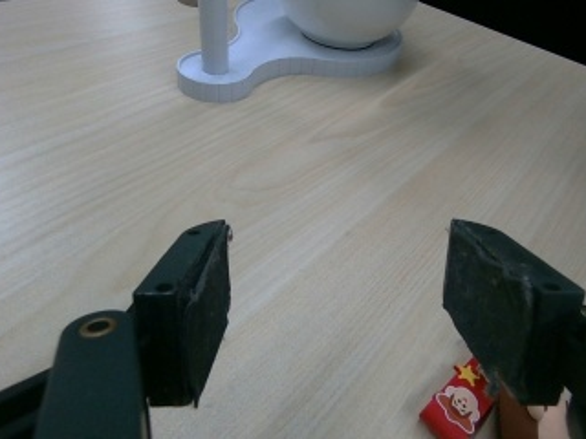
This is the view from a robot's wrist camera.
Comparing how far the charm at pixel (462, 405) and the surface at (488, 299) are from the camera, the farther is the charm at pixel (462, 405).
The photo places the surface at (511, 138) at a depth of 31 cm.
The photo places the surface at (26, 278) at a depth of 18 cm.
In the comparison between the surface at (116, 379) and the surface at (255, 30), the closer to the camera is the surface at (116, 379).
From where the picture was taken, the surface at (141, 306) is about 7 cm away.
